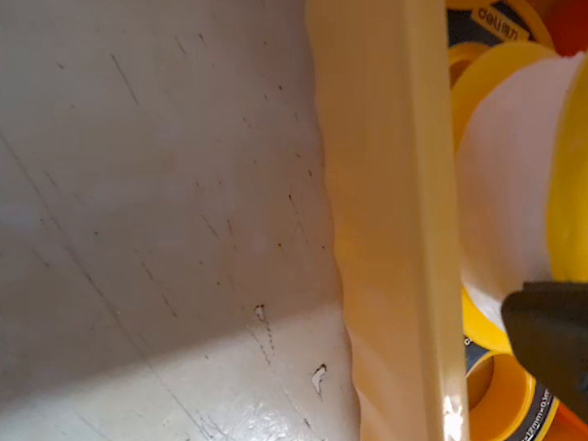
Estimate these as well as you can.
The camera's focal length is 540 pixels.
Prompt: Where along the depth axis is point (247, 335), counting from the camera?
Response: 5.2 inches

Prompt: Depth estimate for point (279, 165), please.
Response: 5.2 inches

Prompt: Give the depth of point (332, 234) relative to the camera.
Response: 5.4 inches

Prompt: What depth would a depth sensor at the camera report for point (206, 66)?
Response: 4.9 inches

Prompt: Can you measure point (206, 66) to point (332, 234)?
Response: 1.7 inches

Prompt: If I'm looking through this camera, how far away is point (268, 0)?
Response: 5.0 inches

Prompt: What's the depth of point (345, 306) in this frame?
Response: 5.3 inches

Prompt: Estimate the camera's range to point (213, 158).
Response: 5.0 inches

